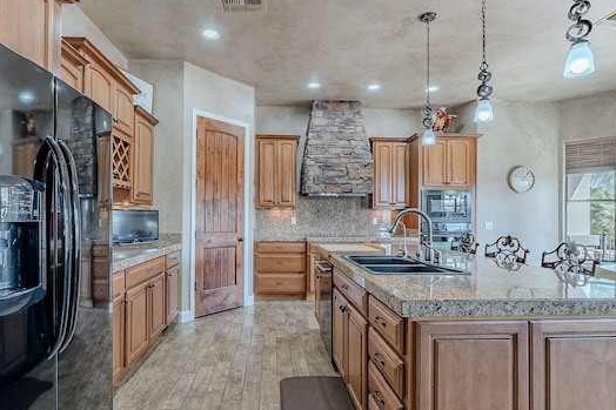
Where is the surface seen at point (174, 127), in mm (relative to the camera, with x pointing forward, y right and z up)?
(4175, -1592, 916)

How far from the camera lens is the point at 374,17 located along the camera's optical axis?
3417 mm

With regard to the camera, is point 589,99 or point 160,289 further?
point 589,99

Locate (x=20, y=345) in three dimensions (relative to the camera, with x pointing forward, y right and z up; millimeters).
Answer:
(1096, -940, -461)

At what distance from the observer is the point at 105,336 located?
1.71m

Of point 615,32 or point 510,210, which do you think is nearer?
point 615,32

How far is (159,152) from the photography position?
13.6ft

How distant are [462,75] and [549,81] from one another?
1.28 meters

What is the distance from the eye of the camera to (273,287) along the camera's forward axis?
525 centimetres

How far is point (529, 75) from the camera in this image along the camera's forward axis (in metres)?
4.94

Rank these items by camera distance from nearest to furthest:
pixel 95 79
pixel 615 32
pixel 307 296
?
pixel 95 79 < pixel 615 32 < pixel 307 296

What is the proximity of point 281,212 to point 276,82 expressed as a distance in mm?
2062

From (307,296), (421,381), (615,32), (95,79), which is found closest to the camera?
(421,381)

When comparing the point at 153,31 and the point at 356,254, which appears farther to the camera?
the point at 153,31

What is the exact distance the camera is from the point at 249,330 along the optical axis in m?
3.81

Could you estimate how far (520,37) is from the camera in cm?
387

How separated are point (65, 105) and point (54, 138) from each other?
16 cm

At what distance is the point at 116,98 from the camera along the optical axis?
3.09 m

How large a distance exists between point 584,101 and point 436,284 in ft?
19.3

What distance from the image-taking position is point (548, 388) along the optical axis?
4.29ft

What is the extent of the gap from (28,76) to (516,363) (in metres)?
1.96

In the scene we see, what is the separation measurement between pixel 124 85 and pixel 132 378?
2.52 metres

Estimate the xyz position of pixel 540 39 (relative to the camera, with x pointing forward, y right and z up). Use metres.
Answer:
(3.94, 2.44, 1.74)
